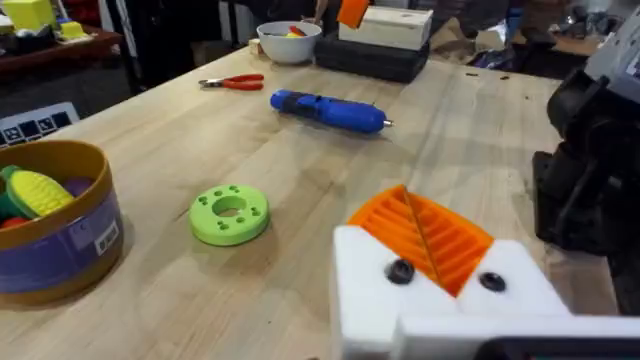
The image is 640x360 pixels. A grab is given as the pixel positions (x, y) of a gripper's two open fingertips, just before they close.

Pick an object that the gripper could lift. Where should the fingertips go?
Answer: [[231, 259], [233, 213]]

